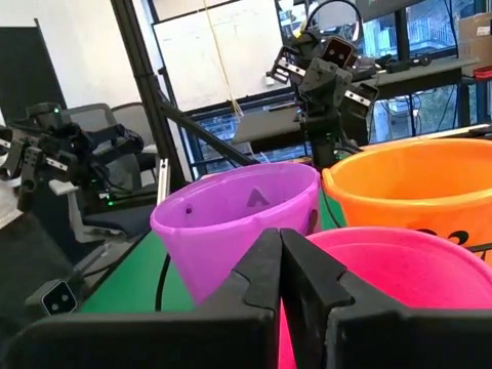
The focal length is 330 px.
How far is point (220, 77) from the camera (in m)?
3.31
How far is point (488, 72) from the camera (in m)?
2.13
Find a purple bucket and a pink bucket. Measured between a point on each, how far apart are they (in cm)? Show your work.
Purple bucket: pixel (215, 235), depth ≈ 26.5 cm
Pink bucket: pixel (417, 267), depth ≈ 23.1 cm
Difference in the image plane ≈ 14.5 cm
Depth difference = 26.5 − 23.1 = 3.4 cm
Straight-line distance = √(difference in the image plane² + depth difference²) = √(14.5² + 3.4²) = 14.9 cm
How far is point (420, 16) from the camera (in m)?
2.60
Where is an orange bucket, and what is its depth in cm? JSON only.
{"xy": [438, 188], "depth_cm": 35.4}
